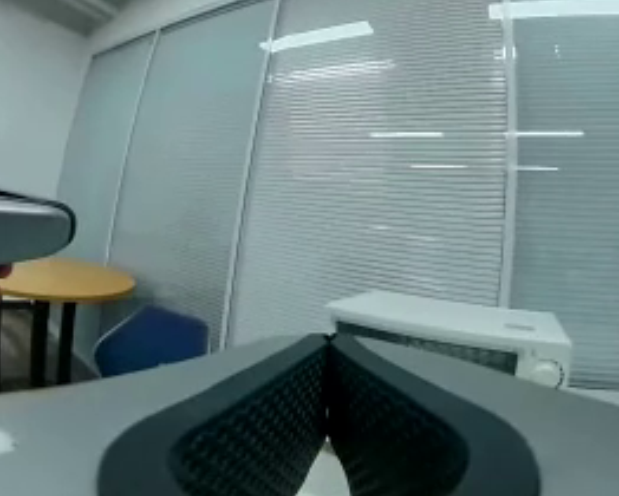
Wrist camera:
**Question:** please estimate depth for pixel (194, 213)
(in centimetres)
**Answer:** 170 cm

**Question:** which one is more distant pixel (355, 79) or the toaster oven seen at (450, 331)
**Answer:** pixel (355, 79)

